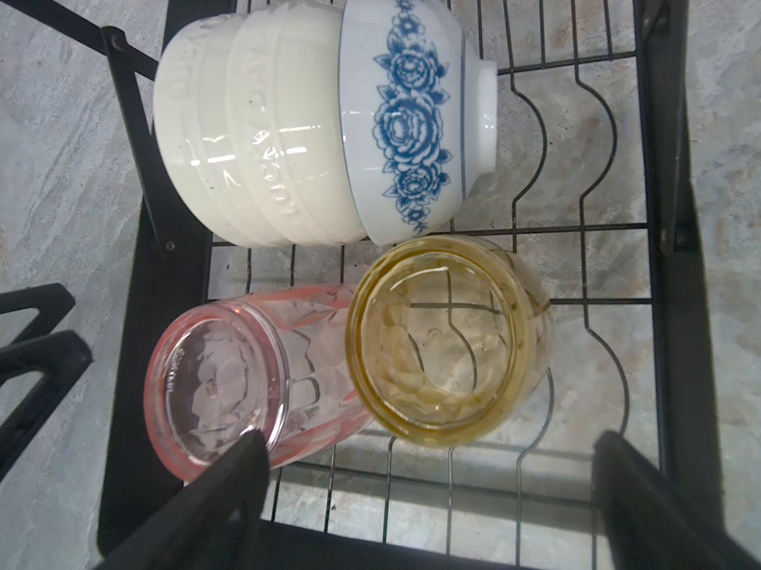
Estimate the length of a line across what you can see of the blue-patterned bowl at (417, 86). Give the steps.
True size ≈ 6.5 cm
Edges: (340, 112), (496, 112)
Size in pixels = 496 − 340 = 156 px
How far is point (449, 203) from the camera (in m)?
0.164
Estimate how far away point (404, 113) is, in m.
0.136
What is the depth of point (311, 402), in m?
0.148
